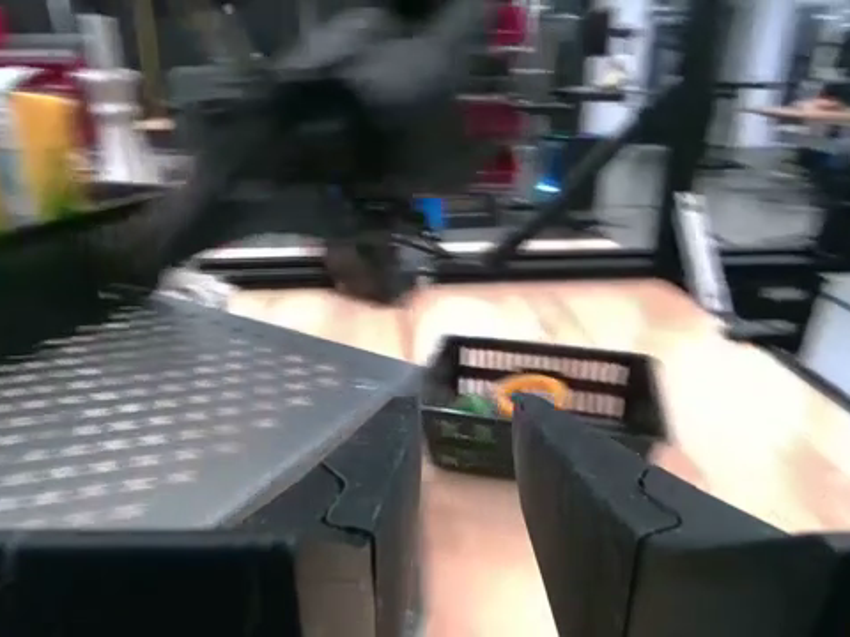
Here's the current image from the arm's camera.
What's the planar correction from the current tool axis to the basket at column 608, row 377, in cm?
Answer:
12.7 cm right / 12.3 cm down.
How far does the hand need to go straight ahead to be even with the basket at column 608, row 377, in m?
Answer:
0.280 m.
